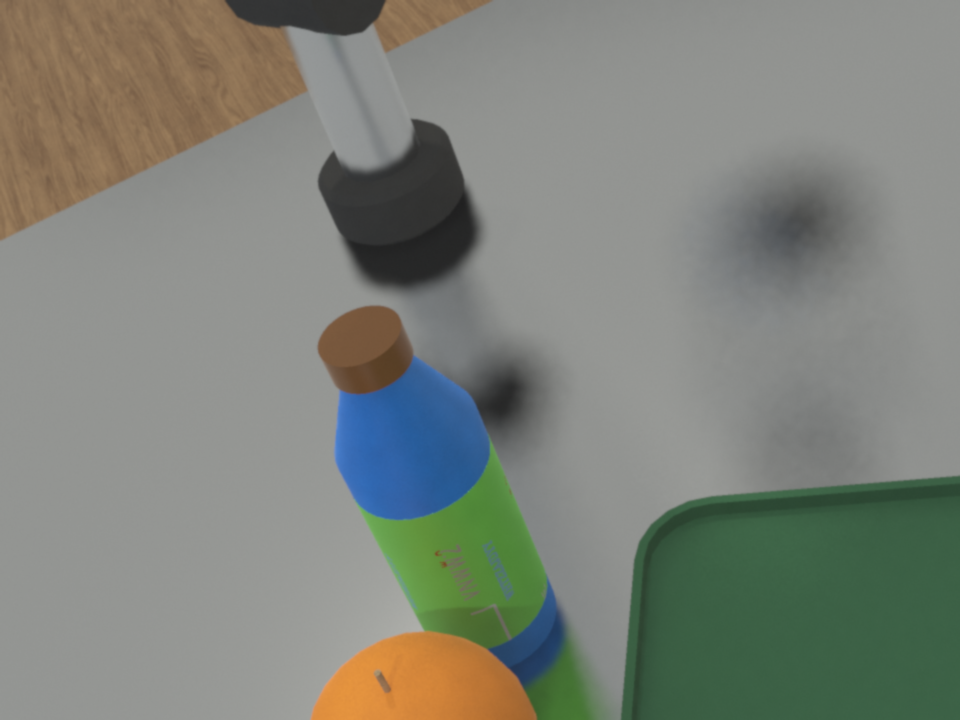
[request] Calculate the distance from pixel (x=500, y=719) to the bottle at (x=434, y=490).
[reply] about 8.0 centimetres
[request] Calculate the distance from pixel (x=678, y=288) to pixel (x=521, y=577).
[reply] about 21.0 centimetres
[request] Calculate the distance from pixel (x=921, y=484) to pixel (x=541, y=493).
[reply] about 16.1 centimetres
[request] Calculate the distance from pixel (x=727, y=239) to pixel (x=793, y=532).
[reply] about 19.5 centimetres
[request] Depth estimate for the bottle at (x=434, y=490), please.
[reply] about 49.8 centimetres
